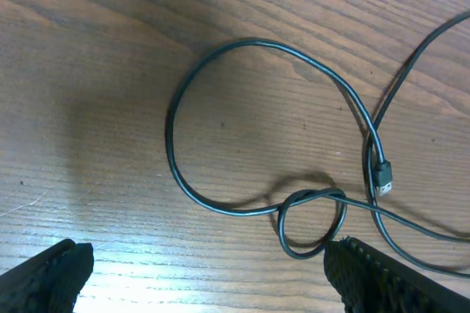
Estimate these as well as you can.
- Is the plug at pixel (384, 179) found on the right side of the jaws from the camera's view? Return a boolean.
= true
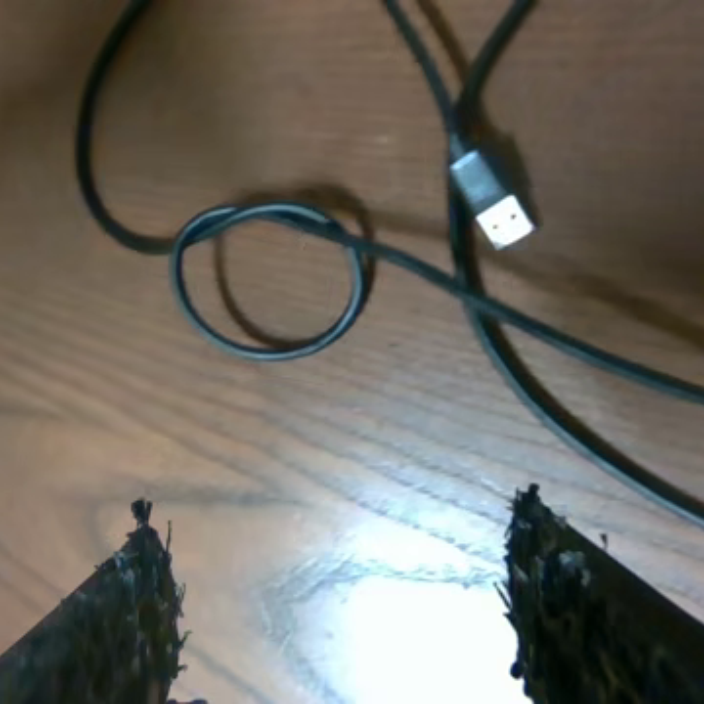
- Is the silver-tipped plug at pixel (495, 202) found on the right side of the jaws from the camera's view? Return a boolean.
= true
